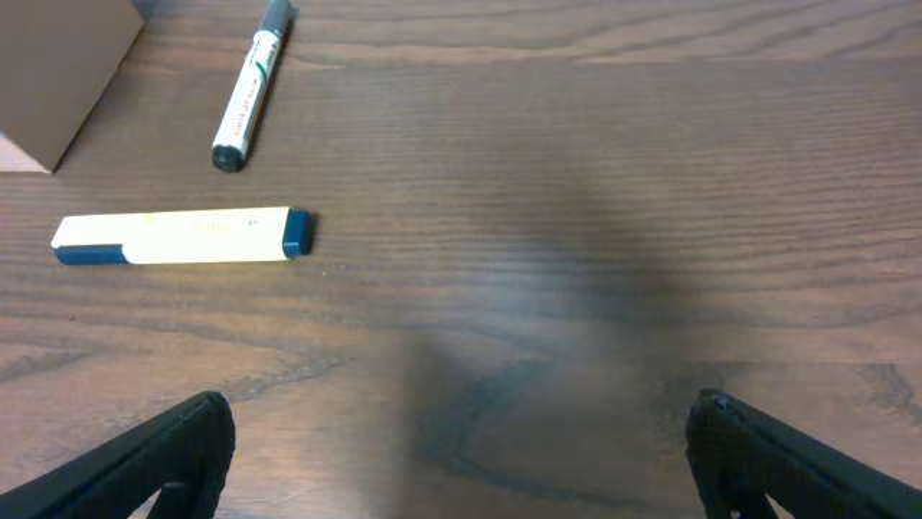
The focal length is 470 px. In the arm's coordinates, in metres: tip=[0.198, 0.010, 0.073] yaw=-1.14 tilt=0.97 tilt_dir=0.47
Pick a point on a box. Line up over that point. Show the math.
Box: at (65, 36)
Where the gripper would land: (469, 477)
Offset right in the image ≈ -0.228 m
Offset up in the image ≈ 0.223 m
Image right, in the arm's axes = (cos(yaw), sin(yaw)) = (cos(-1.14), sin(-1.14)) = (0.418, -0.909)
Image up, in the arm's axes = (-sin(yaw), cos(yaw)) = (0.909, 0.418)
Move = offset right · image right + offset up · image up = -0.228 · (0.418, -0.909) + 0.223 · (0.909, 0.418) = (0.107, 0.300) m
New position = tip + move = (0.198, 0.010) + (0.107, 0.300) = (0.305, 0.310) m
Distance to move = √(0.107² + 0.300²) = 0.319 m
Lined up before moving (within 0.02 m)? 0.319 ≥ 0.02, so no
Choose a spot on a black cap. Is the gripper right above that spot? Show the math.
Black cap: at (225, 153)
Where the gripper would land: (469, 477)
Offset right in the image ≈ -0.124 m
Offset up in the image ≈ 0.148 m
Image right, in the arm's axes = (cos(yaw), sin(yaw)) = (cos(-1.14), sin(-1.14)) = (0.418, -0.909)
Image up, in the arm's axes = (-sin(yaw), cos(yaw)) = (0.909, 0.418)
Move = offset right · image right + offset up · image up = -0.124 · (0.418, -0.909) + 0.148 · (0.909, 0.418) = (0.083, 0.175) m
New position = tip + move = (0.198, 0.010) + (0.083, 0.175) = (0.281, 0.185) m
Distance to move = √(0.083² + 0.175²) = 0.194 m
Lined up (within 0.02 m)? 0.194 ≥ 0.02, so no
